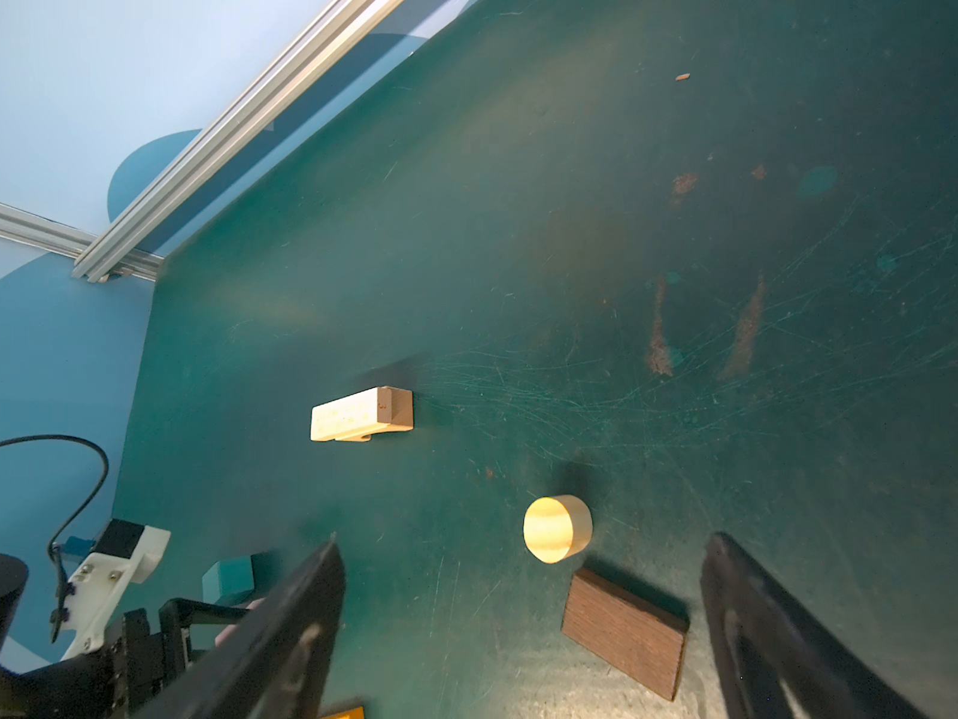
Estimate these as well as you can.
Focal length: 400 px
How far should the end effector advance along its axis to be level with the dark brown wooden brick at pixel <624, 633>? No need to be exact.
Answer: 2 inches
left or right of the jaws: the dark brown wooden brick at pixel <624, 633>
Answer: Right
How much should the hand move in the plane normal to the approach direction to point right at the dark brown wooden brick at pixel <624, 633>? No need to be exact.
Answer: Right 2 inches; down 5 inches
